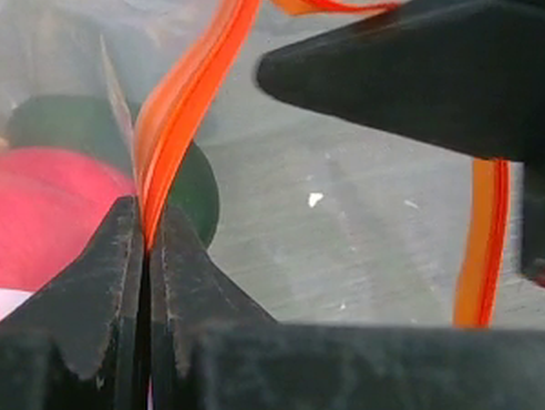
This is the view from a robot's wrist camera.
1. closest to cam between pixel <241, 104> and pixel <185, 230>?
pixel <185, 230>
2. how much deeper in the frame is pixel <347, 283> than pixel <177, 310>
Measure in metres. Digits only.
0.343
3. If I'm looking through this camera, how far away is pixel <245, 241>? Measure in metres. Digits only.
0.408
4. what depth is pixel <400, 283> at
Measure in metres. Digits only.
0.448
5. How far are pixel <347, 283> and pixel <277, 305> from each other? Measure in metres. Digits only.
0.046
